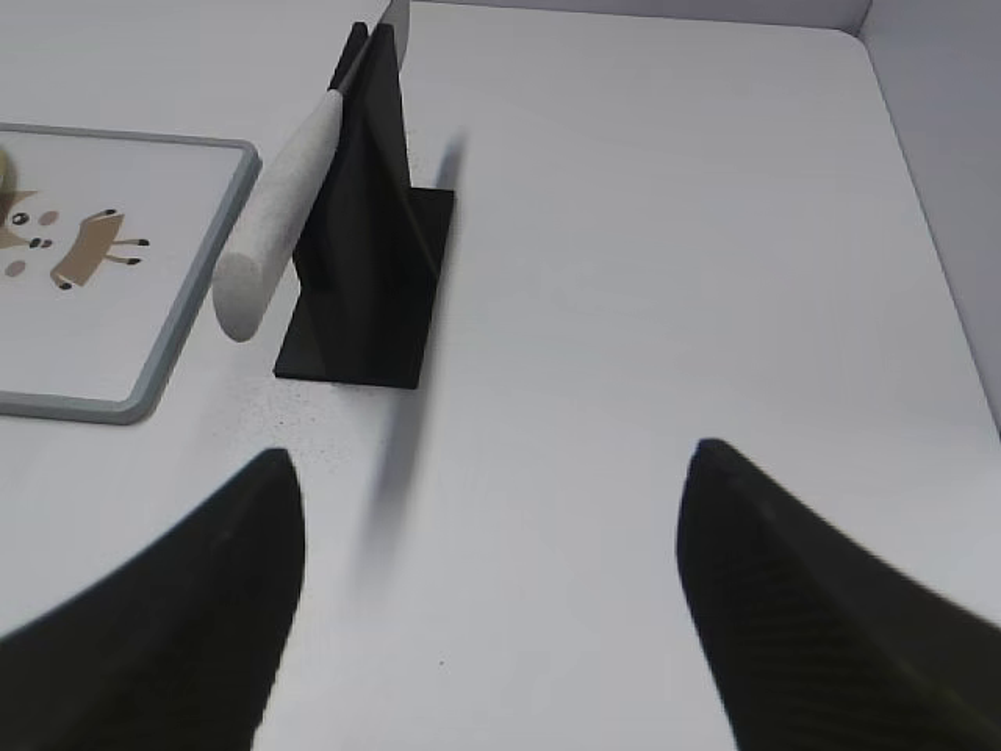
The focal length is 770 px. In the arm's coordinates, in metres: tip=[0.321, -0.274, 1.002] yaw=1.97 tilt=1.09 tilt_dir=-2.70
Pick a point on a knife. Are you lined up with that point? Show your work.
Knife: at (283, 212)
Where the gripper would land, going straight down: below the image
Offset right in the image ≈ -0.083 m
Offset up in the image ≈ 0.168 m
Image right, in the arm's axes = (cos(yaw), sin(yaw)) = (cos(1.97), sin(1.97)) = (-0.389, 0.921)
Image up, in the arm's axes = (-sin(yaw), cos(yaw)) = (-0.921, -0.389)
Move = offset right × image right + offset up × image up = -0.083 × (-0.389, 0.921) + 0.168 × (-0.921, -0.389) = (-0.122, -0.142) m
New position = tip + move = (0.321, -0.274) + (-0.122, -0.142) = (0.199, -0.416) m
Length of the move = √((-0.122)² + (-0.142)²) = 0.187 m
Lined up (within 0.02 m)? 0.187 ≥ 0.02, so no
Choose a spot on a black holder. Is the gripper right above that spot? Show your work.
Black holder: at (368, 235)
Where the gripper would land, going straight down: below the image
Offset right in the image ≈ -0.074 m
Offset up in the image ≈ 0.242 m
Image right, in the arm's axes = (cos(yaw), sin(yaw)) = (cos(1.97), sin(1.97)) = (-0.389, 0.921)
Image up, in the arm's axes = (-sin(yaw), cos(yaw)) = (-0.921, -0.389)
Move = offset right × image right + offset up × image up = -0.074 × (-0.389, 0.921) + 0.242 × (-0.921, -0.389) = (-0.194, -0.162) m
New position = tip + move = (0.321, -0.274) + (-0.194, -0.162) = (0.127, -0.436) m
Length of the move = √((-0.194)² + (-0.162)²) = 0.253 m
Lined up (within 0.02 m)? 0.253 ≥ 0.02, so no
